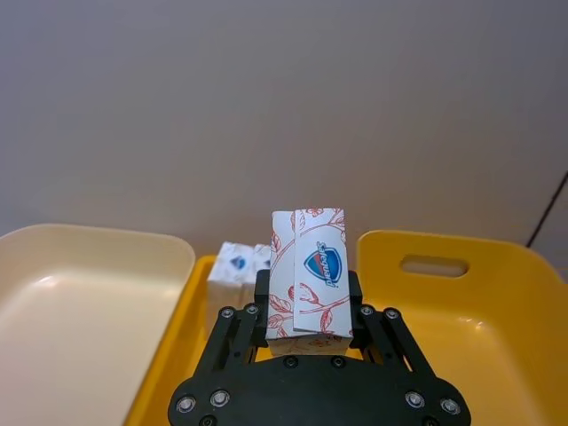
> Estimate the distance between the camera and point (336, 394).
~11.1 cm
> Camera distance of point (194, 66)?
~31.9 cm
> Are the camera and point (493, 273) separated by more than 100 cm?
No
> Checking: how far is point (319, 35) from my camera right now?
~29.4 cm
